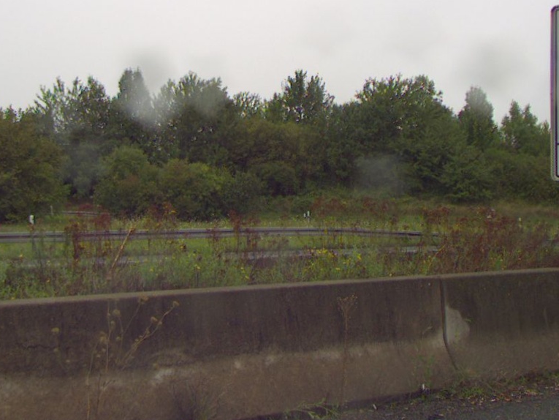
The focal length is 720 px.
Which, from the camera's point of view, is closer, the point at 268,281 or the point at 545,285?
the point at 268,281

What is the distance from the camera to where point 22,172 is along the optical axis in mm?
34848

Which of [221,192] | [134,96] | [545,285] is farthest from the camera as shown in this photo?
[134,96]

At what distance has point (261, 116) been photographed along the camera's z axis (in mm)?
64413

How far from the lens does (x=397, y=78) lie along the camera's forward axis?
224 ft

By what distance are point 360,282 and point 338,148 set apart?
195 feet

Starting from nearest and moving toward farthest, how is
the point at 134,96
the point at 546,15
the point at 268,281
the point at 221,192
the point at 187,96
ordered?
the point at 268,281 → the point at 546,15 → the point at 221,192 → the point at 187,96 → the point at 134,96

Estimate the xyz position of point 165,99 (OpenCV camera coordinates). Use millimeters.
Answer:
(-10087, -9332, 62457)

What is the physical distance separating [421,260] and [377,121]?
58.6 metres

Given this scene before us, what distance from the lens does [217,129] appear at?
208 feet

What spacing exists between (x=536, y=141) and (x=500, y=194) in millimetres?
56387

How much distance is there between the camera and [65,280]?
455 cm

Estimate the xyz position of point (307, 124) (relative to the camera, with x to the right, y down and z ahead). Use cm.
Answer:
(238, -738, 6564)

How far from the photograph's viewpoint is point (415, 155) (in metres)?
63.8

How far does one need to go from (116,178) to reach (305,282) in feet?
121

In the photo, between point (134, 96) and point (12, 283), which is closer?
point (12, 283)

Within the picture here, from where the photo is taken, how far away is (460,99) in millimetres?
68966

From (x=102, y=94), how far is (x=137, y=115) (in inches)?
188

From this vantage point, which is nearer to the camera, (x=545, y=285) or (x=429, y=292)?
(x=429, y=292)

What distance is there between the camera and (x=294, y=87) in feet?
239

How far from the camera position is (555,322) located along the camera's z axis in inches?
256

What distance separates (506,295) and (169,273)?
2.81 meters

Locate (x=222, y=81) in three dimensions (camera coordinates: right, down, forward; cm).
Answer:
(-592, -1269, 7366)
